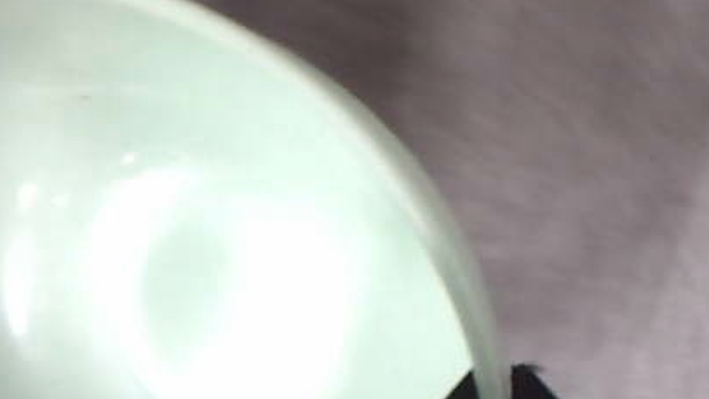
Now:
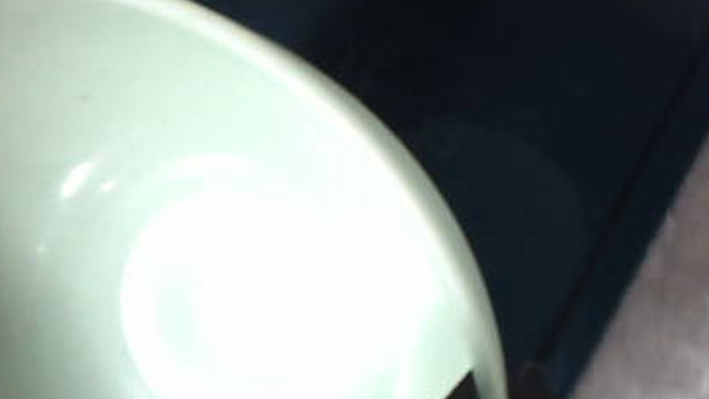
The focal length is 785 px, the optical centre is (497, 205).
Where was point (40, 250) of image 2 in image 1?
out of view
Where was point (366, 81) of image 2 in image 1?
out of view
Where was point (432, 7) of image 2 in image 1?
out of view
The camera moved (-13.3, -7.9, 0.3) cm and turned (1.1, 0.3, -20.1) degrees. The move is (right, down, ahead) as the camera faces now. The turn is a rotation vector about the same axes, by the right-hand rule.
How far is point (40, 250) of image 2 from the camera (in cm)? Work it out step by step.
Match in image 1: out of view, so can't triangulate
Depth by eye ≈ 15.4 cm
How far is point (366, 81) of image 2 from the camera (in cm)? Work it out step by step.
Match in image 1: out of view, so can't triangulate
Depth by eye ≈ 21.4 cm
